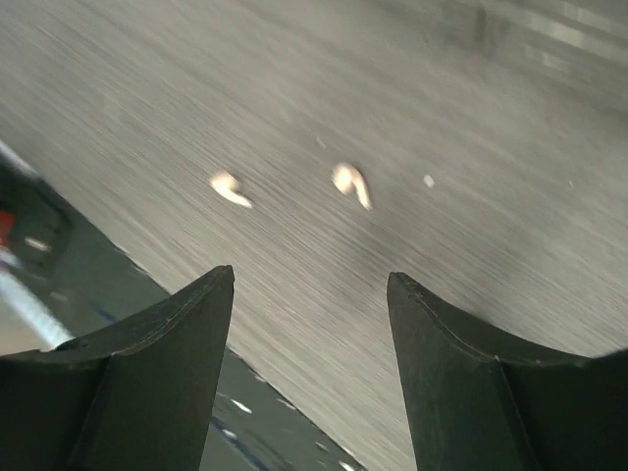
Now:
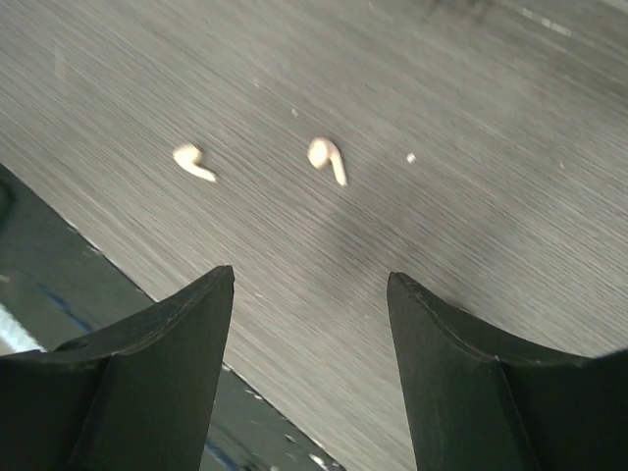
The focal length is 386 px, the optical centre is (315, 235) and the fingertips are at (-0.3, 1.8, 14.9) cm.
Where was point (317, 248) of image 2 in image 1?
[344, 266]
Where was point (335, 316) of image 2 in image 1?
[361, 329]
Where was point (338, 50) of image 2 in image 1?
[359, 86]
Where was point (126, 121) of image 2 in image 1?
[169, 153]
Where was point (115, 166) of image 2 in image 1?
[159, 194]
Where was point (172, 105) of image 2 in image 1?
[210, 139]
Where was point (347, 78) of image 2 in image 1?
[369, 111]
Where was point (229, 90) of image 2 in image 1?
[261, 124]
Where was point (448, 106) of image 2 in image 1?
[462, 133]
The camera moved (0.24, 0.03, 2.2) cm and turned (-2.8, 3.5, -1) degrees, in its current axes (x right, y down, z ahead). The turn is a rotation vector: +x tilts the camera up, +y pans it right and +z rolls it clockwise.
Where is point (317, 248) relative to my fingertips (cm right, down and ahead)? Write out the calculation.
In image 1: (344, 266)
Lens distortion: small
Without the rotation = (344, 266) rotated by (2.8, -3.5, 1) degrees = (320, 247)
Shift in x = 320 − 317 = 3 px, too small to triangulate
Depth ≈ 25.0 cm
Right of the camera = (x − centre x) × depth / focal length = (317 − 315) × 25.0 / 386 = 0.1 cm
Down from the camera = (y − centre y) × depth / focal length = (248 − 235) × 25.0 / 386 = 0.8 cm
Offset = (right, down, depth) − fingertips = (0.1, 0.8, 25.0) − (-0.3, 1.8, 14.9) = (0.4, -1.0, 10.1) cm
Would the fingertips close on that exact spot? no
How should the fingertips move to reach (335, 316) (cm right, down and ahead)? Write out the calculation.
In image 1: (361, 329)
Lens distortion: small
Without the rotation = (361, 329) rotated by (2.8, -3.5, 1) degrees = (335, 309)
Shift in y = 309 − 316 = -7 px, too small to triangulate
Depth ≈ 25.0 cm
Right of the camera = (x − centre x) × depth / focal length = (335 − 315) × 25.0 / 386 = 1.3 cm
Down from the camera = (y − centre y) × depth / focal length = (316 − 235) × 25.0 / 386 = 5.2 cm
Offset = (right, down, depth) − fingertips = (1.3, 5.2, 25.0) − (-0.3, 1.8, 14.9) = (1.6, 3.4, 10.1) cm
Would the fingertips close on that exact spot? no
